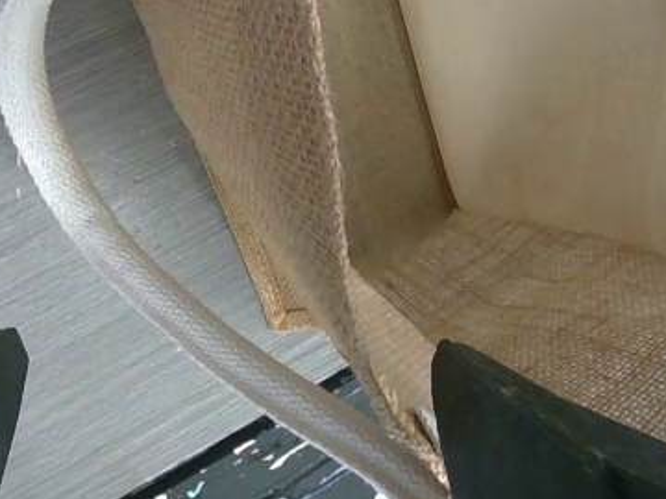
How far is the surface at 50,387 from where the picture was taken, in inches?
14.1 inches or so.
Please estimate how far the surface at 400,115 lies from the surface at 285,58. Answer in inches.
Close to 12.0 inches.
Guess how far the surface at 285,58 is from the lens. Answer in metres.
0.109 metres, roughly.
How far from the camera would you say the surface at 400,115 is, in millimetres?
Looks like 409 millimetres.
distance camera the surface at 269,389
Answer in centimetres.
Roughly 20.0 centimetres.
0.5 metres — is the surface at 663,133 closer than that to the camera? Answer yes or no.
yes
